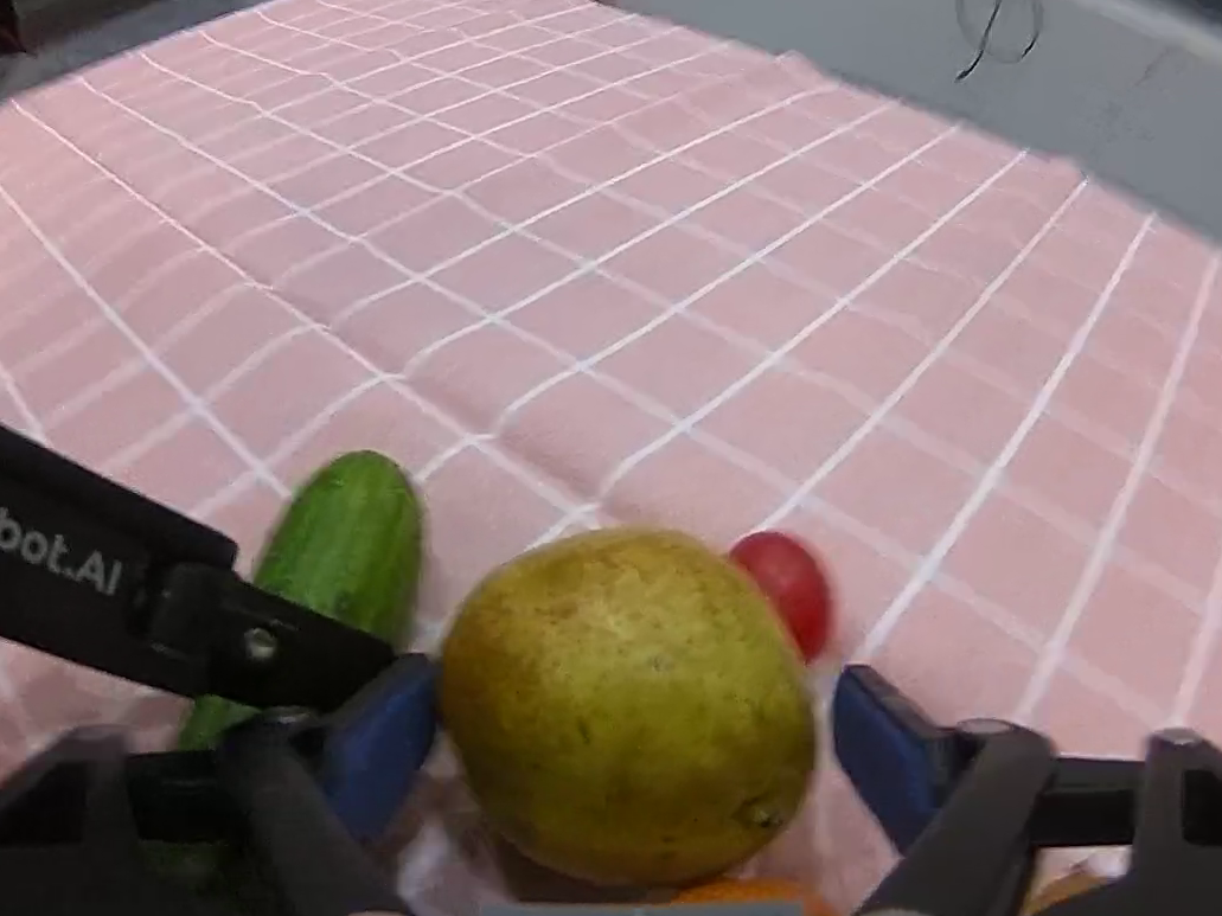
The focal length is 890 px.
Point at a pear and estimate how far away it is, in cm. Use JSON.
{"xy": [627, 709], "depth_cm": 11.1}
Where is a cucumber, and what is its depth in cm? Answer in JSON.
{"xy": [349, 555], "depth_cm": 17.0}
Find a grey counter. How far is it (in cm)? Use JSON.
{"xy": [1126, 62], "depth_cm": 118.8}
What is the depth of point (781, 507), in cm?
22.8
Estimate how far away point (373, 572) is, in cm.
17.2
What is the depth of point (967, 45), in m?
1.349
